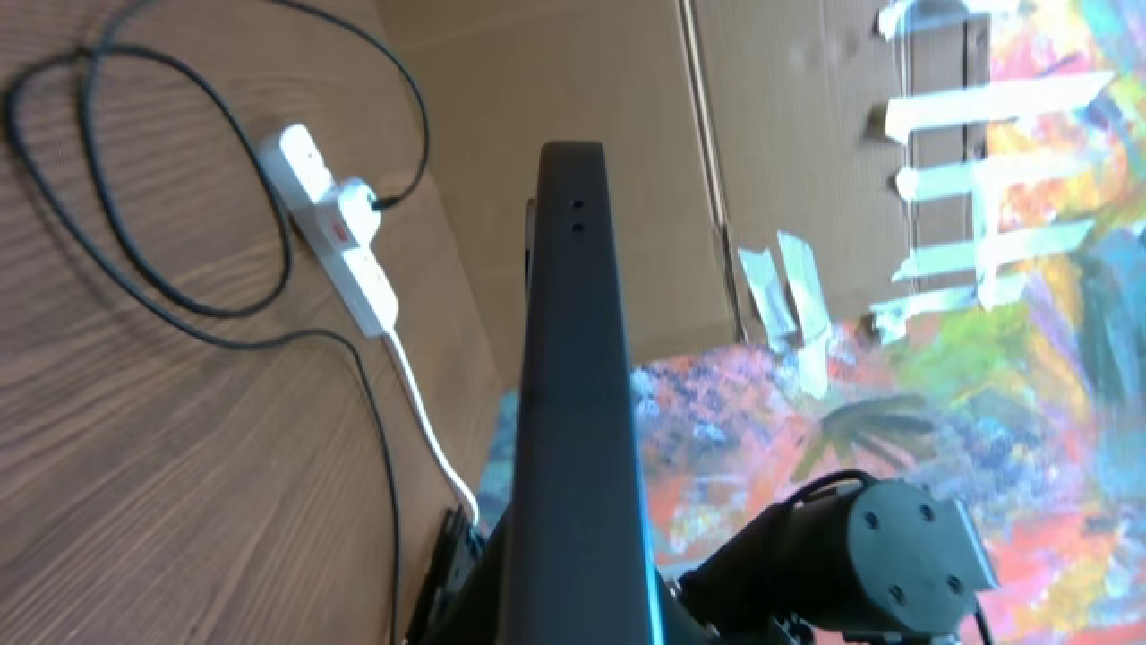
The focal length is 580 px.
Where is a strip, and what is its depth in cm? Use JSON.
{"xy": [1009, 99], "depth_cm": 88.5}
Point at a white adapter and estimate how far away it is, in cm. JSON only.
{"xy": [335, 215], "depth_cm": 48.8}
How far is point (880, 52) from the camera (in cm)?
86.2
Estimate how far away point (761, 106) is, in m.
0.895
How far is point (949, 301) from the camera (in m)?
1.015
